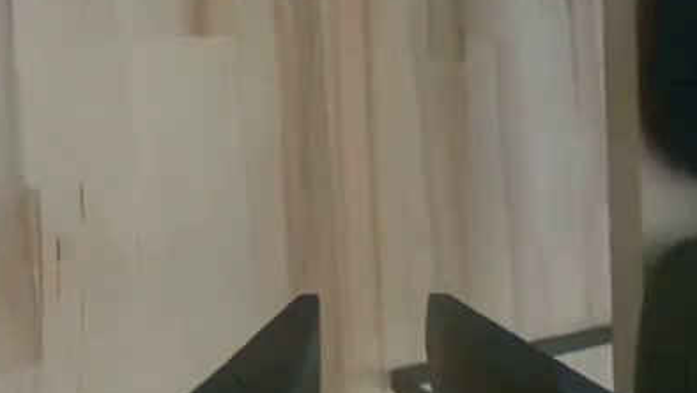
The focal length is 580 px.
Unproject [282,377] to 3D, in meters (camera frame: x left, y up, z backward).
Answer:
(0.008, -0.022, -0.070)

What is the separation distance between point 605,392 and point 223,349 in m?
0.216

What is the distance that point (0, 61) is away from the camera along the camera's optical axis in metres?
0.223

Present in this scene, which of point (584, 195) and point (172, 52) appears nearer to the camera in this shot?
point (172, 52)

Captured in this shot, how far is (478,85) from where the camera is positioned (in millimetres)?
338

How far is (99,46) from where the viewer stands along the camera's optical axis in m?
0.241

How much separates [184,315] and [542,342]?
0.219m

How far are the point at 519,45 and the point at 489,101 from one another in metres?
0.044

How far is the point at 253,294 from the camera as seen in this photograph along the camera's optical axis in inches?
10.59

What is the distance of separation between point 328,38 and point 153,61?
8.9cm

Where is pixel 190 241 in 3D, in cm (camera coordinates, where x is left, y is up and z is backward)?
(7.1, -2.0, -25.6)

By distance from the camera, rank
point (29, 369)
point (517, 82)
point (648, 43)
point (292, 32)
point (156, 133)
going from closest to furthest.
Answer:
point (648, 43) < point (29, 369) < point (156, 133) < point (292, 32) < point (517, 82)

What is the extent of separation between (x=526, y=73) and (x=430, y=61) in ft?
0.233

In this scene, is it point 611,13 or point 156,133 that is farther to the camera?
point 156,133

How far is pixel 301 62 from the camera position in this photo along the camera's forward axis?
0.286m

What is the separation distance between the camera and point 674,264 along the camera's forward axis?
0.540 ft

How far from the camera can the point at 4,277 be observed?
220 millimetres

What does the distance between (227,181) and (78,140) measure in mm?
66

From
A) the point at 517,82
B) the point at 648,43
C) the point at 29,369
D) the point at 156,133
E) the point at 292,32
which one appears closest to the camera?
the point at 648,43

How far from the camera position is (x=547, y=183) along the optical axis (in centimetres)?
36.0

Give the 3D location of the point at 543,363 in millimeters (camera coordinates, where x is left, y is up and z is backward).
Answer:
(-26, -22, -77)

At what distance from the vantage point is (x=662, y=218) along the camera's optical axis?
175 millimetres

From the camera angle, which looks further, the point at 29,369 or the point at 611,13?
the point at 29,369
